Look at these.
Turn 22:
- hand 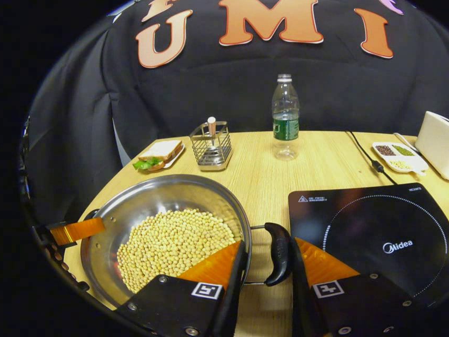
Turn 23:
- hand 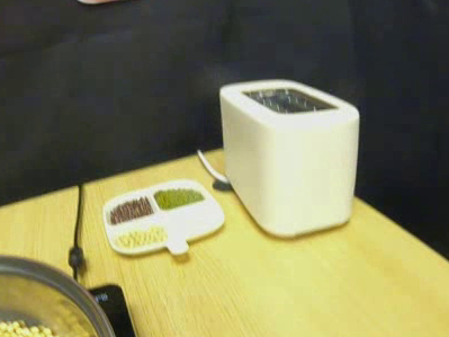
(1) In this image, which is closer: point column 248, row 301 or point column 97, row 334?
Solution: point column 97, row 334
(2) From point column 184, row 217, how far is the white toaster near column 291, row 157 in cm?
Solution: approx. 17.7 centimetres
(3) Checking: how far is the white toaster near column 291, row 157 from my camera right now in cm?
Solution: approx. 37.1 centimetres
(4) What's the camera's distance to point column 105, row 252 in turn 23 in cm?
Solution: approx. 43.2 centimetres
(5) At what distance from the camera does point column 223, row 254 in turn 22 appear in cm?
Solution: approx. 12.0 centimetres
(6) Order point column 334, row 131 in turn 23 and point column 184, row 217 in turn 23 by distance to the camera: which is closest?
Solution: point column 334, row 131 in turn 23
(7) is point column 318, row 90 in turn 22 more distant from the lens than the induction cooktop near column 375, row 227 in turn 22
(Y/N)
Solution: Y
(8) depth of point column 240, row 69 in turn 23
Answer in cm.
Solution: approx. 76.4 centimetres
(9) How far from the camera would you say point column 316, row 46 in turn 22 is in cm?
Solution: approx. 36.1 centimetres
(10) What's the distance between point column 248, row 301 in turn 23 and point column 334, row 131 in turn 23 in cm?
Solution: approx. 21.5 centimetres
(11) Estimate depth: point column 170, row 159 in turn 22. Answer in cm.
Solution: approx. 47.7 centimetres
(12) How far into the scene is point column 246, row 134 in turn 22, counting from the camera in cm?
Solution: approx. 58.3 centimetres
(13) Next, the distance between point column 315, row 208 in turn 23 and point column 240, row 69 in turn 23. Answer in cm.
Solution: approx. 46.8 centimetres
